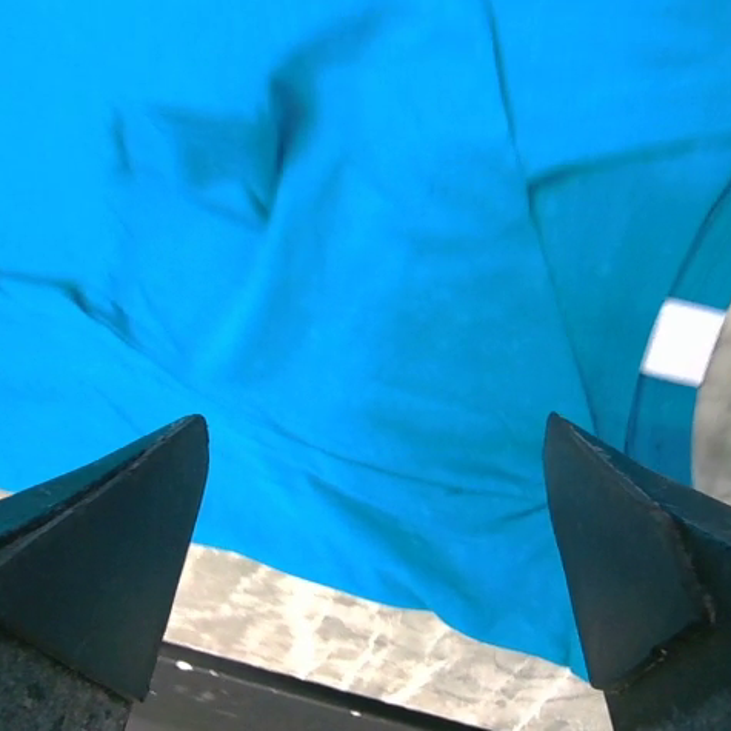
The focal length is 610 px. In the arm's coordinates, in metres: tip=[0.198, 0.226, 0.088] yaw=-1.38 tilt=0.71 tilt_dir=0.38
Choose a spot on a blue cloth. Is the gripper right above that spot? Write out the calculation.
Blue cloth: at (370, 230)
Where the gripper would land: (415, 370)
Error right in the image ≈ -0.017 m
Error up in the image ≈ 0.051 m
Image right, in the arm's axes = (cos(yaw), sin(yaw)) = (cos(-1.38), sin(-1.38)) = (0.190, -0.982)
Image up, in the arm's axes = (-sin(yaw), cos(yaw)) = (0.982, 0.190)
Move = error right × image right + error up × image up = -0.017 × (0.190, -0.982) + 0.051 × (0.982, 0.190) = (0.047, 0.026) m
Goal = tip + move = (0.198, 0.226) + (0.047, 0.026) = (0.245, 0.252) m
Length of the move = √(0.047² + 0.026²) = 0.054 m
Lined up (within 0.02 m)? 0.054 ≥ 0.02, so no
